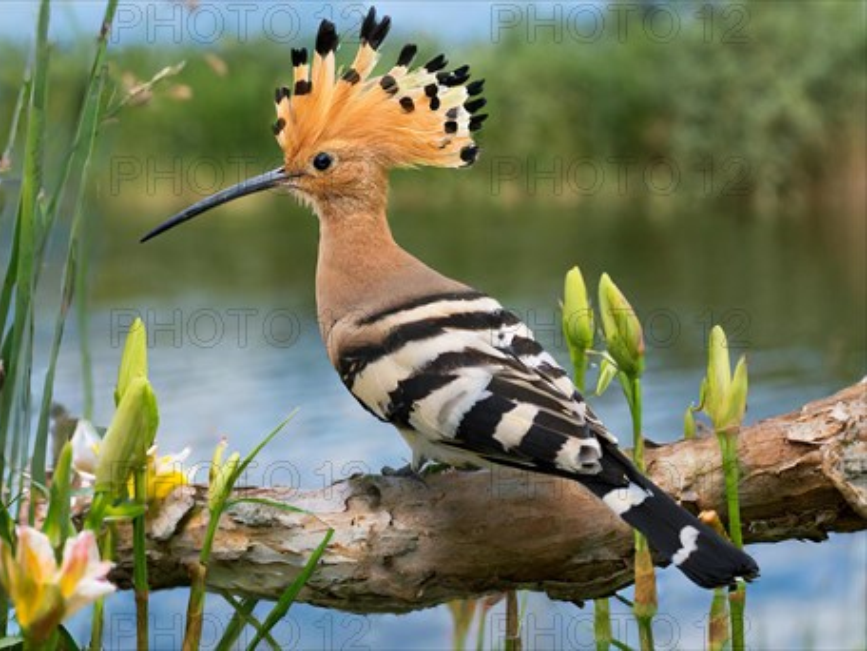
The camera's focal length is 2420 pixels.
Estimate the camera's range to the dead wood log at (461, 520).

Close to 37.8 inches.

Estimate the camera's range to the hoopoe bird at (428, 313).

Close to 39.2 inches.

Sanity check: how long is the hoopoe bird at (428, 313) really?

I make the hoopoe bird at (428, 313) about 10.9 inches.

